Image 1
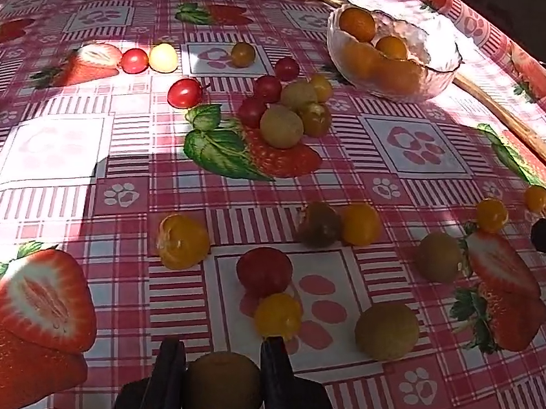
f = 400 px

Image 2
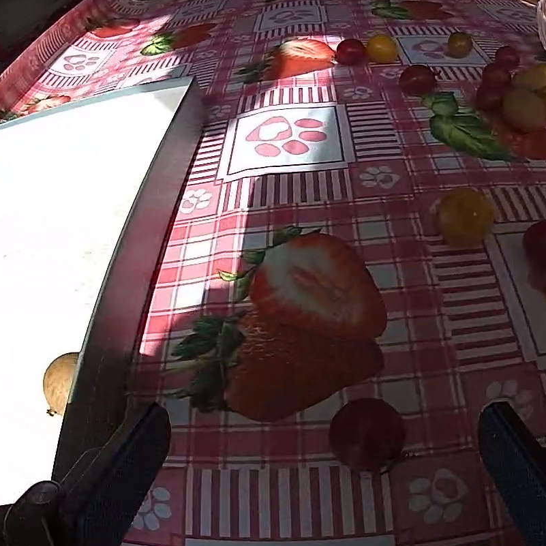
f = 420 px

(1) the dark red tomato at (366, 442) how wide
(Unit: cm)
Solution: 2.3 cm.
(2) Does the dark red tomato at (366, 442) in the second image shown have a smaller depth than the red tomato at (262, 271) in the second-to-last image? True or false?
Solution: True.
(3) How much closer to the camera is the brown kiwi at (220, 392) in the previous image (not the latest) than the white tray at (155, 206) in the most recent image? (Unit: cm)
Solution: 7.5 cm.
